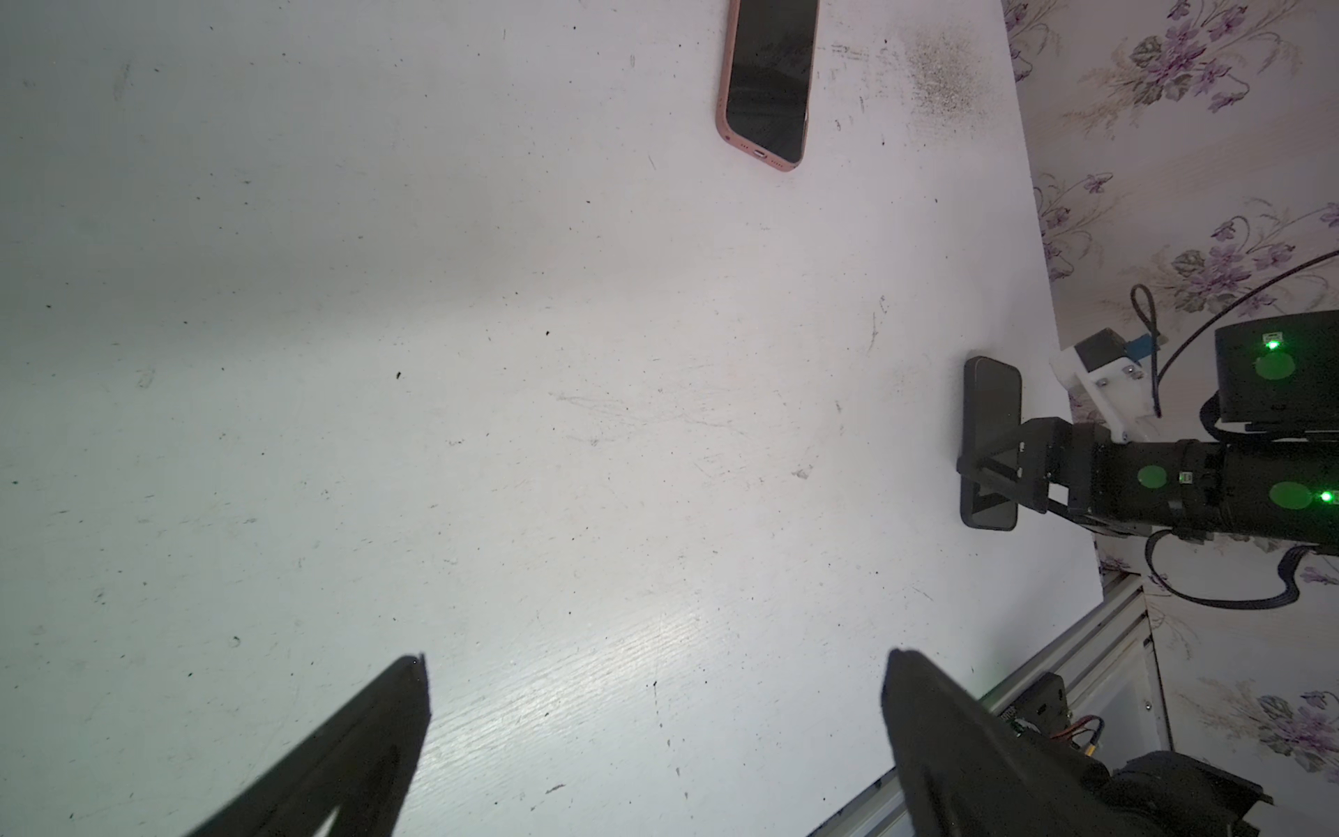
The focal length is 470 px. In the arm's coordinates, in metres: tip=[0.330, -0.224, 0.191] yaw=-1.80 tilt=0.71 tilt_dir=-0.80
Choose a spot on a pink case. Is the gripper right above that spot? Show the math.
Pink case: at (768, 78)
Where the gripper would land: (516, 550)
Gap right in the picture ≈ 0.172 m
Gap up in the picture ≈ 0.310 m
Picture right, in the arm's axes = (cos(yaw), sin(yaw)) = (cos(-1.80), sin(-1.80)) = (-0.227, -0.974)
Picture up, in the arm's axes = (-sin(yaw), cos(yaw)) = (0.974, -0.227)
Move = gap right * picture right + gap up * picture up = 0.172 * (-0.227, -0.974) + 0.310 * (0.974, -0.227) = (0.263, -0.238) m
New position = tip + move = (0.330, -0.224) + (0.263, -0.238) = (0.593, -0.462) m
Length of the move = sqrt(0.263^2 + (-0.238)^2) = 0.355 m
Lined up (within 0.02 m)? 0.355 >= 0.02, so no
